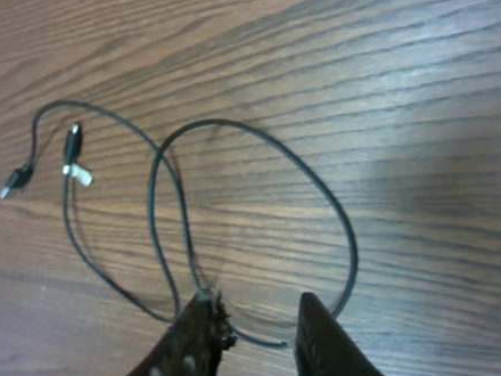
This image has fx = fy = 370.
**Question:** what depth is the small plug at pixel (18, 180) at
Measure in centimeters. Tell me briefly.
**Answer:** Somewhere near 31.6 cm.

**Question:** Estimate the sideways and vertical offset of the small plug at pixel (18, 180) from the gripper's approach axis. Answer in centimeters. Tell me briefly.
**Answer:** It's 21.3 cm left and 6.5 cm down.

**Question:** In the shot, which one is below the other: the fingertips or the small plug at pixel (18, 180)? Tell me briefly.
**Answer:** In the shot, the fingertips are below the small plug at pixel (18, 180).

